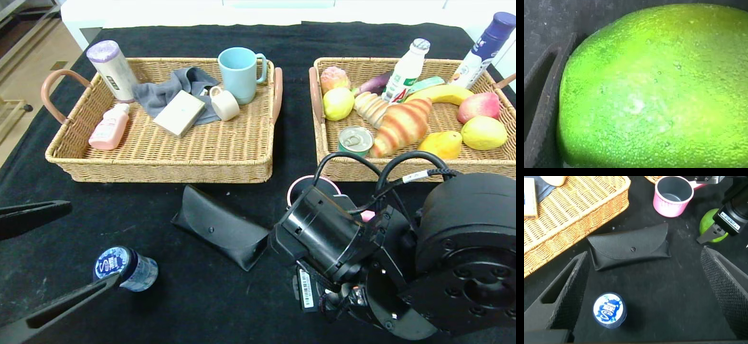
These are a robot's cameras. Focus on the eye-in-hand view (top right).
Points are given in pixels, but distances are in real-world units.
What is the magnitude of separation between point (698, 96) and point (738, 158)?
0.061 ft

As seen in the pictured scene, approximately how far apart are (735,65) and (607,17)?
57 mm

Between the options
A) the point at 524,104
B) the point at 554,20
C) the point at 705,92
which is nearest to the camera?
the point at 705,92

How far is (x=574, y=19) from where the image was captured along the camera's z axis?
117 mm

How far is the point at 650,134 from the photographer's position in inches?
2.97

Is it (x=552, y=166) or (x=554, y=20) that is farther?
(x=554, y=20)

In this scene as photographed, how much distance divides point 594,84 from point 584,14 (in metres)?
0.042

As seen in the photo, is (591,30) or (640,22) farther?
(591,30)

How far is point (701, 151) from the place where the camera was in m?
0.074

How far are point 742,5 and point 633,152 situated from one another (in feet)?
0.219

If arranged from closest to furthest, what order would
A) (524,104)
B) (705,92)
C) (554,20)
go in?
(705,92) → (524,104) → (554,20)

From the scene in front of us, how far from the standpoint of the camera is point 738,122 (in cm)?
7.4

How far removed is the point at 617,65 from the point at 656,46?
0.45 inches

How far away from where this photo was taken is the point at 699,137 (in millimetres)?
74

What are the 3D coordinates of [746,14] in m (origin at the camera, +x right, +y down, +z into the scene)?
(0.033, -0.021, 0.090)

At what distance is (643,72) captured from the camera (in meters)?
0.077

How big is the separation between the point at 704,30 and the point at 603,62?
1.13 inches

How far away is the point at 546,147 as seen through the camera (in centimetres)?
8.6

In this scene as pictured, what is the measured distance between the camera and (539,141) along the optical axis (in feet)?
0.273

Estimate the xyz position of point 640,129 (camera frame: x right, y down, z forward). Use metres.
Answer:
(0.001, 0.011, 0.076)

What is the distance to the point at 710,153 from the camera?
0.075 m

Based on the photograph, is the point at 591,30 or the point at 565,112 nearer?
the point at 565,112

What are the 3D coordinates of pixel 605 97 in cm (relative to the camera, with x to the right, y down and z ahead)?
(-0.8, 0.3, 8.0)
